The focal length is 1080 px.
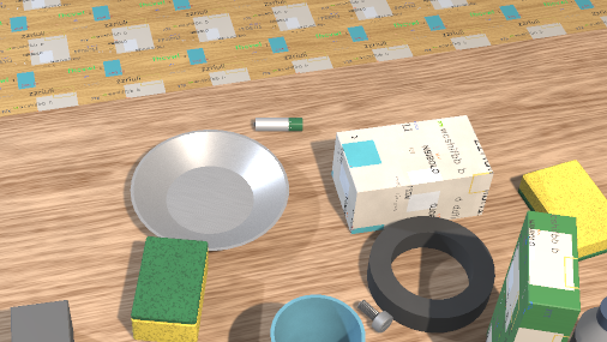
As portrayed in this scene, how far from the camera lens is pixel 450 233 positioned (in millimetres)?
1026

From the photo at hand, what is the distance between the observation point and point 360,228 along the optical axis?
104.4 centimetres

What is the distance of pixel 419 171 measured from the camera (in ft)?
3.349

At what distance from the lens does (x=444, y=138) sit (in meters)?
1.050

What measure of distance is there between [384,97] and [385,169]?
0.174 m

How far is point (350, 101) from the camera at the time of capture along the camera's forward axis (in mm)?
1168

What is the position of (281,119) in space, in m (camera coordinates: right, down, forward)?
(-0.023, -0.054, 1.125)

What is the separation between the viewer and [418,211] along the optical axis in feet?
3.427

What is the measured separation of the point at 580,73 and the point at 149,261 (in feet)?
1.802

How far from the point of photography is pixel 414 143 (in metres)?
1.044

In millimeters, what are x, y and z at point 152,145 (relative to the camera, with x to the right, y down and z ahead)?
(-156, -26, 1109)

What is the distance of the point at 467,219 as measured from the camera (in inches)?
42.11

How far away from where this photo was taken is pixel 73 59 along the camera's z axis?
2087mm

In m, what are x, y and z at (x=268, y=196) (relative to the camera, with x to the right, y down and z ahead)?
(-0.035, 0.025, 1.059)
